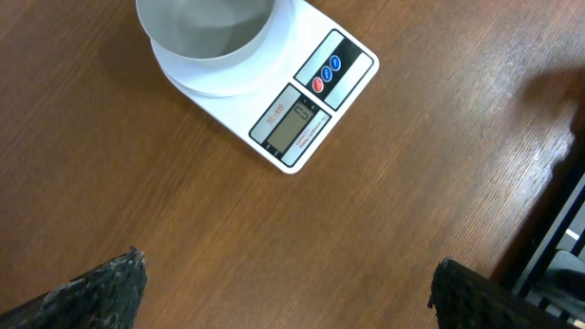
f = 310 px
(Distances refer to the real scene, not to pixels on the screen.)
Measured point to point, the point at (x=95, y=153) and the point at (x=37, y=303) are 12.7 inches apart.
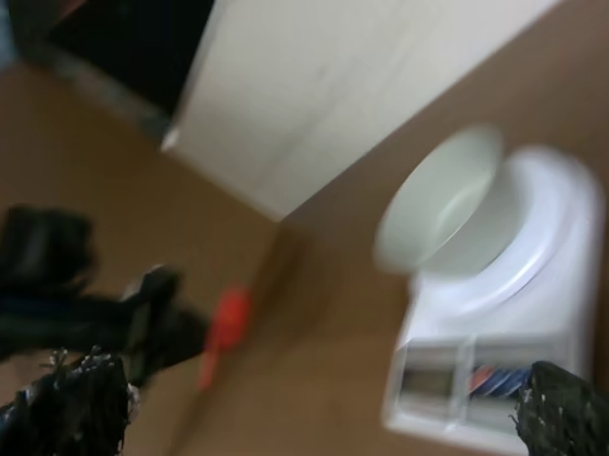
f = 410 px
Measured point to point, the point at (x=584, y=126) and the point at (x=107, y=409) are 15.3 inches apart.
